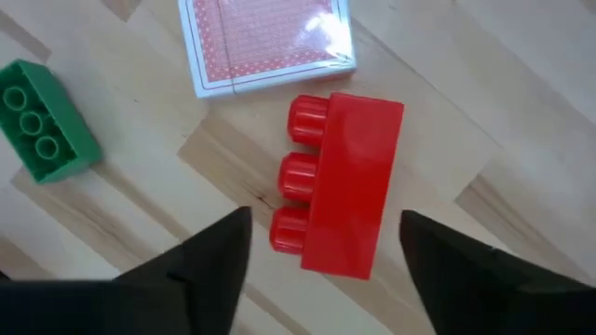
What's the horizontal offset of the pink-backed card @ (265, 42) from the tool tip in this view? left by 1 in
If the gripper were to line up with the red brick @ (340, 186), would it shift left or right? right
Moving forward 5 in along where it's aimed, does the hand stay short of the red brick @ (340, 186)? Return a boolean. false
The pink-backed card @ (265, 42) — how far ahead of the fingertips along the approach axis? 3 in
